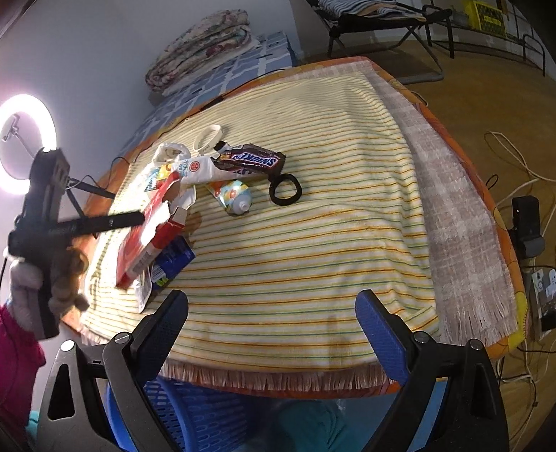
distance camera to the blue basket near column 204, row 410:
0.24 metres.
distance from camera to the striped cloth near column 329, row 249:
0.18 metres.
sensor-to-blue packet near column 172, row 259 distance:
0.23 metres.
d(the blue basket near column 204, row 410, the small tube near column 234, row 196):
0.33 metres.
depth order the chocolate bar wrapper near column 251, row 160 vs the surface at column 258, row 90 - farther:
The surface at column 258, row 90.
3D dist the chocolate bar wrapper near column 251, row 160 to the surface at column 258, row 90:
0.26 metres.
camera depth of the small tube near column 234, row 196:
0.25 metres.
